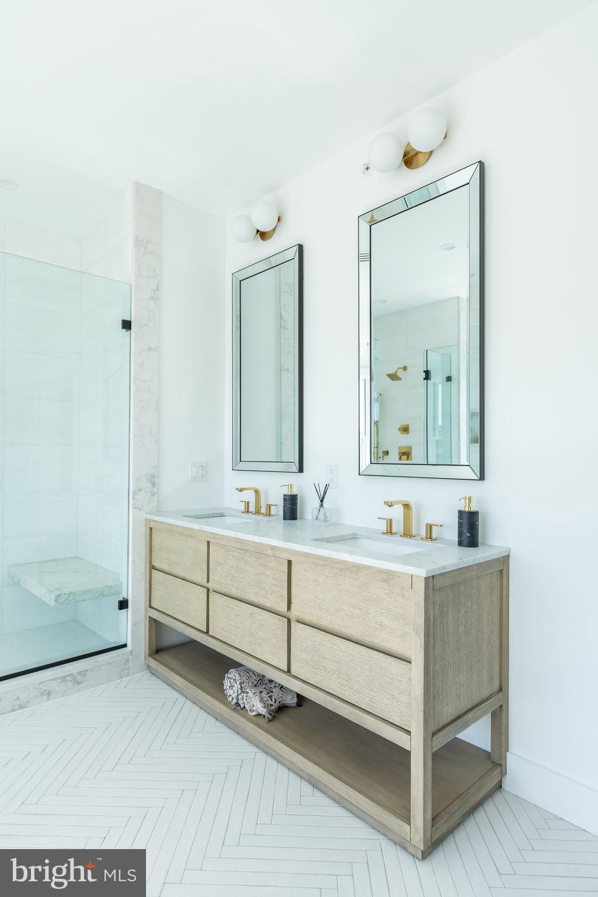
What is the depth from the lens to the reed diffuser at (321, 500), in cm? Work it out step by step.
Edges: (324, 482), (324, 523)
Actual size across the line of sight ~ 19.9 cm
Size in pixels = 523 - 482 = 41 px
Focal length ~ 500 px
Depth = focal length * actual size / size in pixels = 500 * 19.9 / 41 = 242.7 cm
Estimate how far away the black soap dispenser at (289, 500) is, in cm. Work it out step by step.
Edges: (289, 483), (290, 521)
Actual size across the line of sight ~ 19.8 cm
Size in pixels = sqrt((290 - 289)**2 + (521 - 483)**2) = 38 px
Depth = focal length * actual size / size in pixels = 500 * 19.8 / 38 = 260.5 cm
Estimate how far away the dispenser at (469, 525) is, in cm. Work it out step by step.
Edges: (468, 495), (468, 548)
Actual size across the line of sight ~ 19.6 cm
Size in pixels = 548 - 495 = 53 px
Depth = focal length * actual size / size in pixels = 500 * 19.6 / 53 = 184.9 cm
